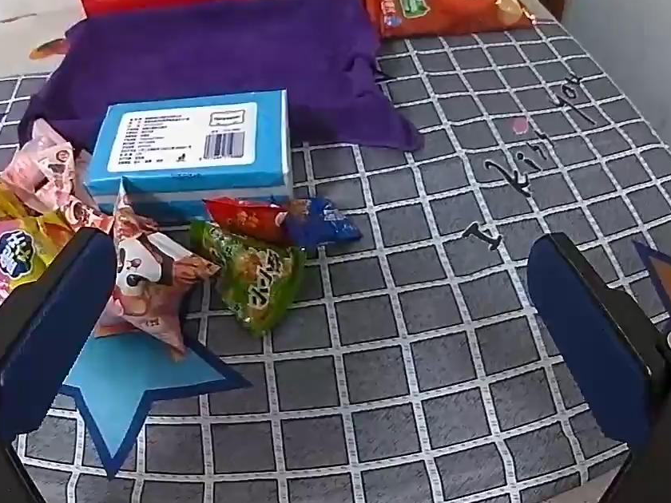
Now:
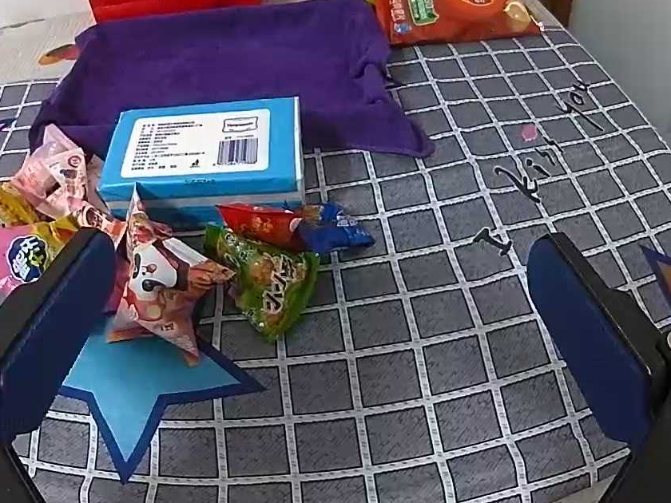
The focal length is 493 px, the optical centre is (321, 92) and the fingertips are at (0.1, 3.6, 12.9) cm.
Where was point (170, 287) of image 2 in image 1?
[155, 282]
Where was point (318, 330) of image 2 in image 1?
[304, 325]
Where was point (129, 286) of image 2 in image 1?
[115, 281]
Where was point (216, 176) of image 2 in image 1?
[202, 170]
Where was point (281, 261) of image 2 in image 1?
[267, 256]
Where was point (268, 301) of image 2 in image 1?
[254, 296]
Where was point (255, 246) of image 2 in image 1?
[240, 240]
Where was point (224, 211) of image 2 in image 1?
[211, 205]
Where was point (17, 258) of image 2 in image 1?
[5, 253]
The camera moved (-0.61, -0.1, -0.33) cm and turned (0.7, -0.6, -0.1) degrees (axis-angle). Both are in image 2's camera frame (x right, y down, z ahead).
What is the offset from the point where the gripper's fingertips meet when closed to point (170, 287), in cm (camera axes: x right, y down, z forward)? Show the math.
In image 1: (155, 282)
Lens distortion: too large to triangulate
Depth by eye: about 26.4 cm
Right of the camera: about -8.8 cm
Down from the camera: about 11.4 cm
From the fingertips = (right, down, depth) - fingertips = (-8.8, 11.4, 26.4) - (0.1, 3.6, 12.9) = (-8.9, 7.8, 13.5) cm
Would the fingertips close on that exact spot? no
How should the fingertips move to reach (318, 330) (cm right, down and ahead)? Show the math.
In image 1: (304, 325)
Lens distortion: too large to triangulate
Depth by eye: about 29.4 cm
Right of the camera: about -0.2 cm
Down from the camera: about 15.4 cm
From the fingertips = (right, down, depth) - fingertips = (-0.2, 15.4, 29.4) - (0.1, 3.6, 12.9) = (-0.3, 11.8, 16.5) cm
Would the fingertips close on that exact spot? no
